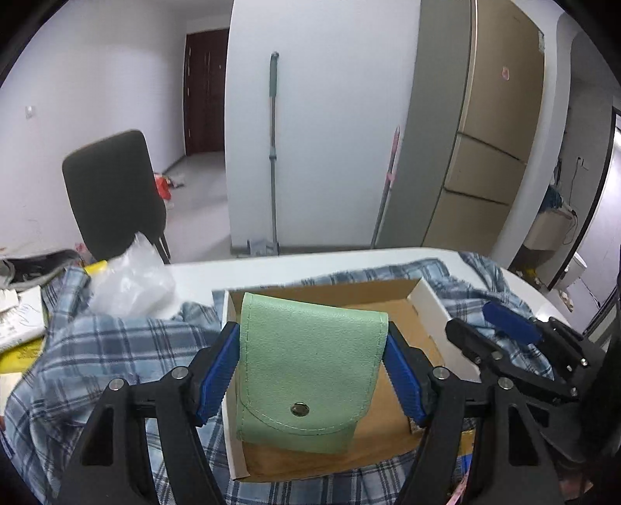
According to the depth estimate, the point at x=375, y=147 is 45.8 in from the camera.
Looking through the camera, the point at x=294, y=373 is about 4.0 in away.
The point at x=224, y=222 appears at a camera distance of 72.9 in.
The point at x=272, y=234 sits 56.2 in from the camera.
